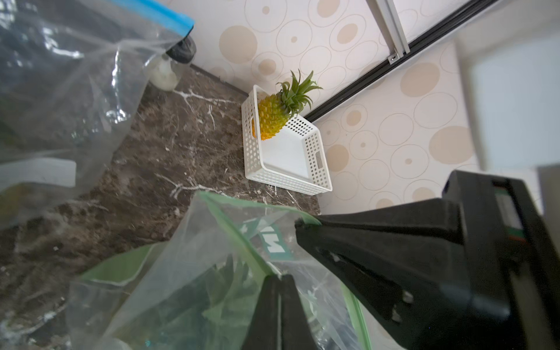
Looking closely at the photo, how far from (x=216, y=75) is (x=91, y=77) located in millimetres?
550

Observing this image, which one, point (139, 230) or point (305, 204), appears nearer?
point (139, 230)

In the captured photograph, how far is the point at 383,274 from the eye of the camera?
8.5 centimetres

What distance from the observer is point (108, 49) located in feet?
0.386

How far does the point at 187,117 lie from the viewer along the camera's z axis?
1.497 ft

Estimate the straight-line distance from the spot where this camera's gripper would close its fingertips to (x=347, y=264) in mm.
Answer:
47

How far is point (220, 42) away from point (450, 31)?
0.675 meters

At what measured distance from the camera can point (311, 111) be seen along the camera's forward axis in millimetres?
872

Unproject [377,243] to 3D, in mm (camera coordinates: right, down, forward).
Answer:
(47, 30, 92)

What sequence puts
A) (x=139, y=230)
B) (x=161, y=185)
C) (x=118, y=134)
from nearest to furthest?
(x=118, y=134) < (x=139, y=230) < (x=161, y=185)

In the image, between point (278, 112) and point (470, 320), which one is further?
point (278, 112)

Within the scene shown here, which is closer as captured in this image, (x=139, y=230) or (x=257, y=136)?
(x=139, y=230)

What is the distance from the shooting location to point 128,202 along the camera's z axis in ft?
1.048

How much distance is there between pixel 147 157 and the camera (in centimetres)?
36.4

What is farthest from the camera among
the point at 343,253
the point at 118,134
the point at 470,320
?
the point at 118,134

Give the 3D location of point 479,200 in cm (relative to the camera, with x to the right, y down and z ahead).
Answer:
(9.3, 1.1, 8.9)

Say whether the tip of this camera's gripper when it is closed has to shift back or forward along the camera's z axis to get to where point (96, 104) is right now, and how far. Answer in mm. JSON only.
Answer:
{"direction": "forward", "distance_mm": 33}

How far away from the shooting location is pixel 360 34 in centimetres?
58.1

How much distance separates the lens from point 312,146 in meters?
0.778

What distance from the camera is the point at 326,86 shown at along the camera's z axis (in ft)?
2.476

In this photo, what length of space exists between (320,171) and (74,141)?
2.195 ft

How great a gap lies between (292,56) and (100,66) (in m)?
0.586

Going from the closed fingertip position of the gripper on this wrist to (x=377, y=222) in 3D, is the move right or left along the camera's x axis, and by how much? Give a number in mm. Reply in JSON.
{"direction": "right", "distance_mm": 51}

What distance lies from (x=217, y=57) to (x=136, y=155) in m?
0.361

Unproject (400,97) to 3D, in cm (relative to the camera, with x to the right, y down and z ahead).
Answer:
(42.0, -24.6, 66.5)

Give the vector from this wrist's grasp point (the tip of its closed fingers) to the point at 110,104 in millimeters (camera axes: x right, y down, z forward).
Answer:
(-114, -95, 38)

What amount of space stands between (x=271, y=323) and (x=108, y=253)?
0.329 m
